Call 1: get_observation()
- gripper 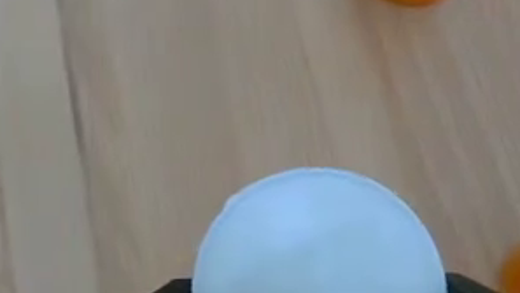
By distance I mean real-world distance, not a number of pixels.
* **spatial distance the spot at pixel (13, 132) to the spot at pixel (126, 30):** 0.171 m
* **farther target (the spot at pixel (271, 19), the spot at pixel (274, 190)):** the spot at pixel (271, 19)
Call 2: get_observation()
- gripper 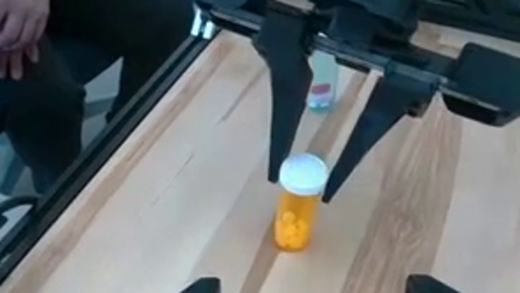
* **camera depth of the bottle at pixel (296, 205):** 0.324 m
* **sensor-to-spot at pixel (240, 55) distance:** 0.508 m
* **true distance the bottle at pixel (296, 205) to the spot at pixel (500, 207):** 0.150 m
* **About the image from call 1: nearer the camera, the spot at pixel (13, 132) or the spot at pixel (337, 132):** the spot at pixel (337, 132)
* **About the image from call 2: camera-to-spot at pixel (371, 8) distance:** 0.256 m
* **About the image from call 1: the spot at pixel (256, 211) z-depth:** 0.102 m
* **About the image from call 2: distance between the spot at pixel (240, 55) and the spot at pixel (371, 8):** 0.261 m
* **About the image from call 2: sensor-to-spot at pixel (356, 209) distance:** 0.375 m
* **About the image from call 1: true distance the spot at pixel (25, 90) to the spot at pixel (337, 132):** 0.225 m
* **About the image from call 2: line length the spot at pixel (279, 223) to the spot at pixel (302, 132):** 0.111 m
